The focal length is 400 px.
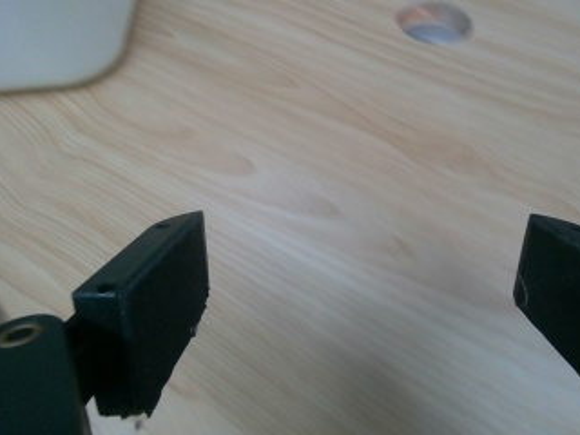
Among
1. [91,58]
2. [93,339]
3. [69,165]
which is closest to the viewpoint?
[93,339]

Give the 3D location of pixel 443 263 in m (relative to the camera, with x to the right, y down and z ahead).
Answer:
(0.065, 0.020, 0.161)

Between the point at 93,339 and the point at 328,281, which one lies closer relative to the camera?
the point at 93,339

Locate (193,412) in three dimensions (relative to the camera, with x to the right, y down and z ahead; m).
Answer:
(-0.034, 0.069, 0.142)

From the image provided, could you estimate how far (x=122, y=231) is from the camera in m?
0.184

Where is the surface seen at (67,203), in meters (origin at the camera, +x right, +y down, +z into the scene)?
(-0.105, -0.006, 0.195)

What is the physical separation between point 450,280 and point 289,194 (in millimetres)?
81

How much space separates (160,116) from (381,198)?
129mm

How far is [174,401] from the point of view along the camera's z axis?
0.144 m

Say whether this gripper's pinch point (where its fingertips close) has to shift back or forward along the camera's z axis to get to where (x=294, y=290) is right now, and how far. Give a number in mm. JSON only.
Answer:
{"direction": "forward", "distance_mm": 51}

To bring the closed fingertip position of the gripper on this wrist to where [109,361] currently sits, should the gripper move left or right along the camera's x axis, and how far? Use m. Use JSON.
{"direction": "left", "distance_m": 0.048}

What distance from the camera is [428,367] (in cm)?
14.2

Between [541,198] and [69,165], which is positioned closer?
[541,198]

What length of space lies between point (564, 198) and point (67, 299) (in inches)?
8.80

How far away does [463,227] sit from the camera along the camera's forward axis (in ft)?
0.555

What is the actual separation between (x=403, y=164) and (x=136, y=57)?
0.586 ft

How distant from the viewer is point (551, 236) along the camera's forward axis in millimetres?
78

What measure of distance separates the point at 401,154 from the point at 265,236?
7.9 centimetres

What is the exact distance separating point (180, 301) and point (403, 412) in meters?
0.096

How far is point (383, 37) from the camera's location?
247 millimetres

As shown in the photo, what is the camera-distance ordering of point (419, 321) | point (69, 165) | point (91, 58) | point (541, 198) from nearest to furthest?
point (419, 321)
point (541, 198)
point (69, 165)
point (91, 58)

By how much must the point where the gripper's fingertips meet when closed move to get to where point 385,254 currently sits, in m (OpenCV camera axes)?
(0.023, 0.009, 0.055)

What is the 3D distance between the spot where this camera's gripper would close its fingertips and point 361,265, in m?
0.056

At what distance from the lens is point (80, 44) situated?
0.783ft

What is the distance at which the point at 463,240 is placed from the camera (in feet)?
0.545

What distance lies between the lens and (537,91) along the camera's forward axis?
21.1 cm

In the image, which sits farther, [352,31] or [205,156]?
[352,31]
